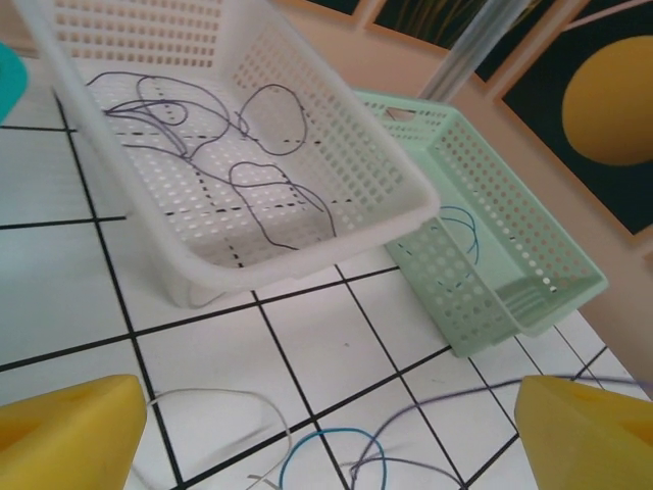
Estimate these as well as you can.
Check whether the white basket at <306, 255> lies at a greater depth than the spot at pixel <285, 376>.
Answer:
No
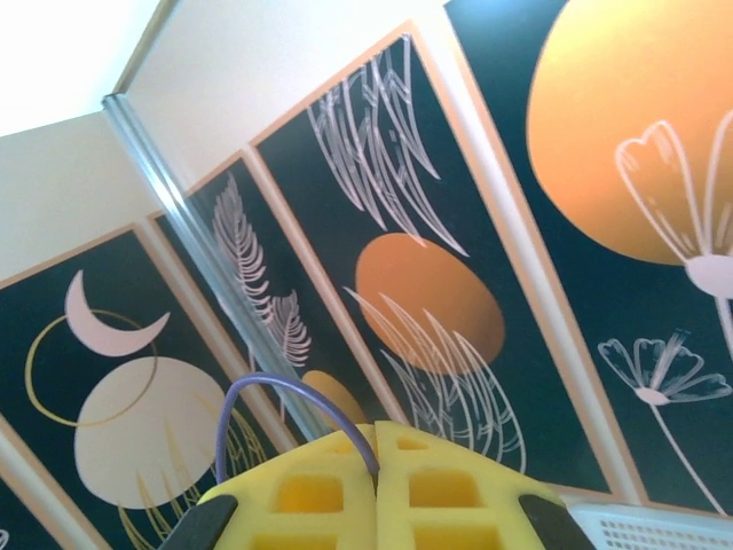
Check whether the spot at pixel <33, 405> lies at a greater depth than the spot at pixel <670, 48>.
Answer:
Yes
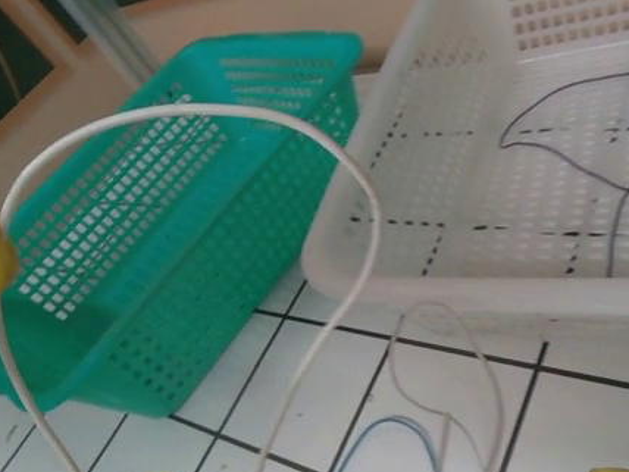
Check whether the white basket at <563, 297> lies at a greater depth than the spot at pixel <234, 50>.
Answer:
No
